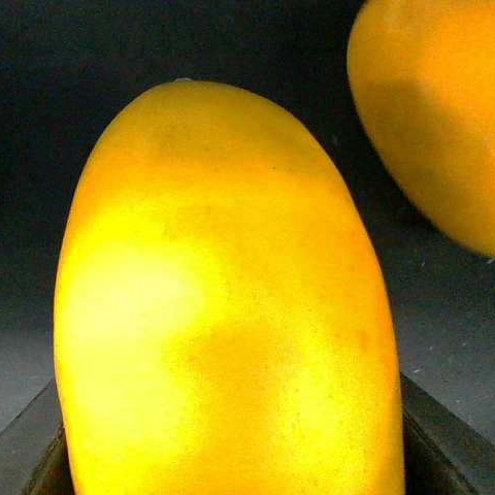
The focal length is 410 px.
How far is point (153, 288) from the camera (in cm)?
6.1
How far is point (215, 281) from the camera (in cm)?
6.1
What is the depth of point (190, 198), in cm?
6.3
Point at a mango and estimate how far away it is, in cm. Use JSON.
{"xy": [225, 290], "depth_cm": 6.0}
